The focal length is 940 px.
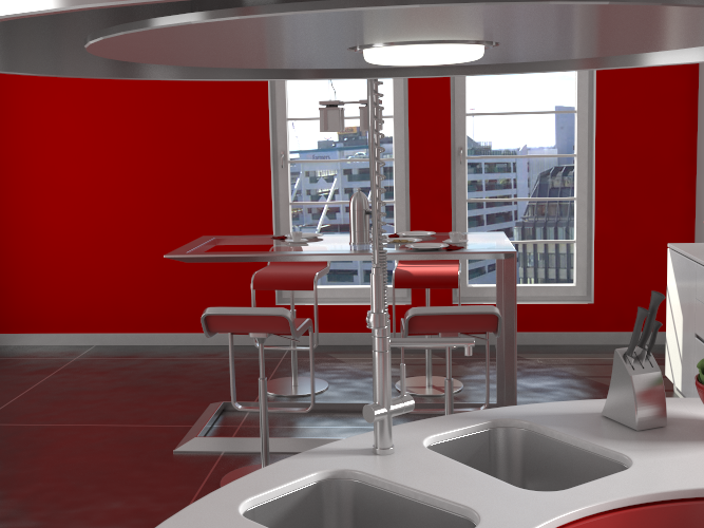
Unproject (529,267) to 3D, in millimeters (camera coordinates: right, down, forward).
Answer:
(1293, 26, 6863)

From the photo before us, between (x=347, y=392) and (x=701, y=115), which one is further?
(x=701, y=115)

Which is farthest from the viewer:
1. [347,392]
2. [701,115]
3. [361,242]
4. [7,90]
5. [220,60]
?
[7,90]

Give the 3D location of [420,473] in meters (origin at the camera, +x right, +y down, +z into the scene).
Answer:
(0.14, 0.44, 1.97)

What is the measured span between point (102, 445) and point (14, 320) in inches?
105

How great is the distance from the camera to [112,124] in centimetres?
683

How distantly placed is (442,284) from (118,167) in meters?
2.78

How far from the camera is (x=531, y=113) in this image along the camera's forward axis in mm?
6693

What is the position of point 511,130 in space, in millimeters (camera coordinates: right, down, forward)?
(1143, -959, 6728)

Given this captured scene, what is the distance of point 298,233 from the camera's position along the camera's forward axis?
193 inches

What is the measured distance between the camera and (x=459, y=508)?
1.81 meters

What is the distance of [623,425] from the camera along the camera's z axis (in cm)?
225

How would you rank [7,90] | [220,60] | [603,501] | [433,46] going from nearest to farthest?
[433,46], [220,60], [603,501], [7,90]

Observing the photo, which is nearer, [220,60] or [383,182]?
[220,60]

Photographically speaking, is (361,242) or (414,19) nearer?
(414,19)

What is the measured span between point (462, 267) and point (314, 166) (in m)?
1.32

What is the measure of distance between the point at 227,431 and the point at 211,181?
94.1 inches

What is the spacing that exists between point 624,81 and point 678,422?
4.67m

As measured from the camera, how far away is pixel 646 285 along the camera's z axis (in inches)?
263

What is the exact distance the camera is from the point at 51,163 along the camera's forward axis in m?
6.92

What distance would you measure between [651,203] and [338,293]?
233 centimetres

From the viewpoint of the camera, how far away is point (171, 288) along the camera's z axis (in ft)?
22.9

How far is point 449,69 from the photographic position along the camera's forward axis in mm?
933
